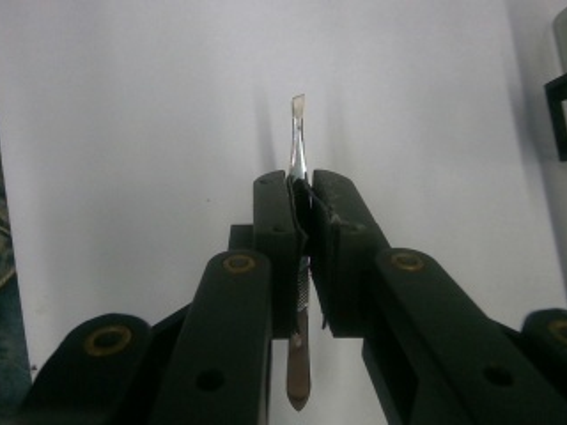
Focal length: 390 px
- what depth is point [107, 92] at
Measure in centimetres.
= 13.3
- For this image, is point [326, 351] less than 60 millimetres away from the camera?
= No.
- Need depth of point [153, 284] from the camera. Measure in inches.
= 5.0
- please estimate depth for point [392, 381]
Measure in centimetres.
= 6.9
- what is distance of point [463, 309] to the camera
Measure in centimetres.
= 6.2
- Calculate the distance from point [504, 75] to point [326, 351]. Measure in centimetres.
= 11.3
